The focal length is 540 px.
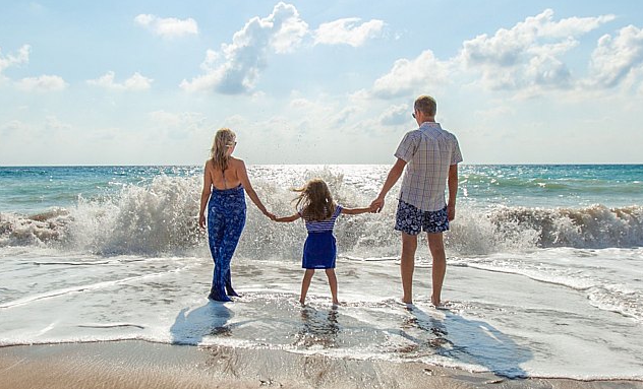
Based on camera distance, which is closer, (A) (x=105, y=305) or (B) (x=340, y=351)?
(B) (x=340, y=351)

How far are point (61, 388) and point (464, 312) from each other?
3.50 meters

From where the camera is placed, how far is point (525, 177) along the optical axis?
37.8 meters

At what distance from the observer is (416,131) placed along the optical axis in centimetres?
507

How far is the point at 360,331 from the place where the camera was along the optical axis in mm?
4381

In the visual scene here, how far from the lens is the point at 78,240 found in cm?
1041

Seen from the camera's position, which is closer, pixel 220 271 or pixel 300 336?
pixel 300 336

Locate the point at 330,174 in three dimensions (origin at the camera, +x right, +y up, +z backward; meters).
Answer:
(0.22, 0.51, -13.56)

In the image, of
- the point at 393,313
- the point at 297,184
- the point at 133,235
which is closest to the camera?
the point at 393,313

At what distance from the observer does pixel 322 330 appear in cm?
439

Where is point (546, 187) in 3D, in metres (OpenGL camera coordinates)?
(10.91, 0.34, -25.96)

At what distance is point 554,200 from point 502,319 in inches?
697

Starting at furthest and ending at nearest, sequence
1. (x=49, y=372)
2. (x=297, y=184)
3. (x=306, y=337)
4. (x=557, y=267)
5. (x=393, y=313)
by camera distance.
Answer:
(x=297, y=184) → (x=557, y=267) → (x=393, y=313) → (x=306, y=337) → (x=49, y=372)

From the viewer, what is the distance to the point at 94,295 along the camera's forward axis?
5730mm

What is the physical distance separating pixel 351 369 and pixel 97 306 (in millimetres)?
2927

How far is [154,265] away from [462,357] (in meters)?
5.45

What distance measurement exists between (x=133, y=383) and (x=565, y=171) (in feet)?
190

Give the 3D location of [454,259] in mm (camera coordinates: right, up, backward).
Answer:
(2175, -1067, -8792)

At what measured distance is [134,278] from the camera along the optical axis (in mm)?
6777

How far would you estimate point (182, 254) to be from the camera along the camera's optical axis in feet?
32.2

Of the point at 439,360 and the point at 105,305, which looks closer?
the point at 439,360

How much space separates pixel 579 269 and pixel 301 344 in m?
5.36

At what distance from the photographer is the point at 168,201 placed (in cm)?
1141
